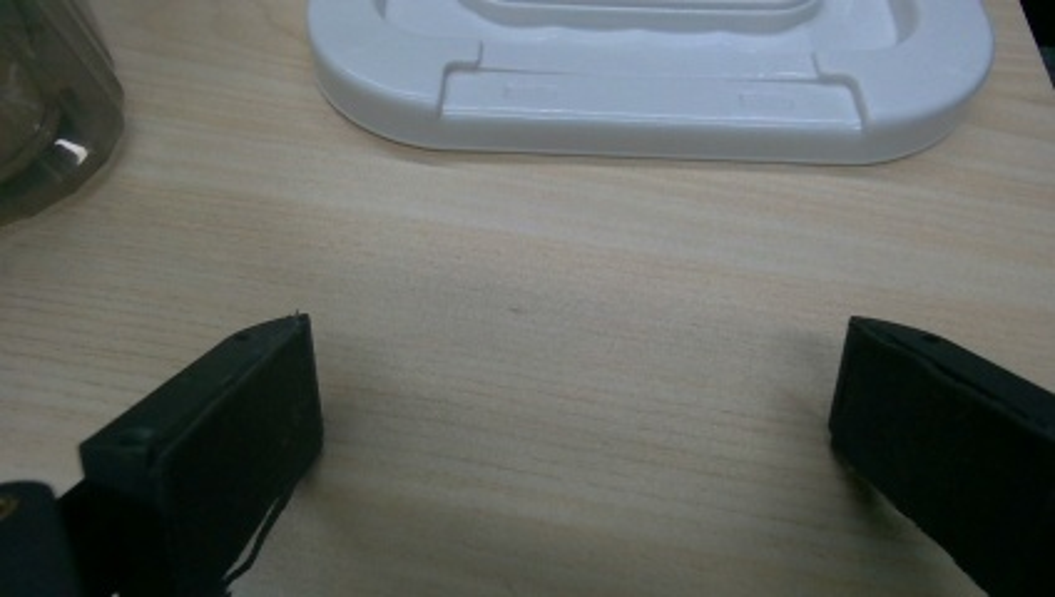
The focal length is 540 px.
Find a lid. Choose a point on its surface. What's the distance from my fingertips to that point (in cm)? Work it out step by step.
Where the fingertips would meet: at (569, 329), depth ≈ 11.2 cm
Lid: at (653, 83), depth ≈ 12.4 cm
Ahead = object depth - fingertip depth = 12.4 - 11.2 = 1.2 cm
Right of the fingertips ≈ 2.0 cm
Down from the fingertips ≈ -5.6 cm
Distance = √(ahead² + right² + down²) = √(1.2² + 2.0² + (-5.6)²) = 6.1 cm
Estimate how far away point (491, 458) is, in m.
0.095
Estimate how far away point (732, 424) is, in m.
0.098
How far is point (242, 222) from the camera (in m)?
0.119
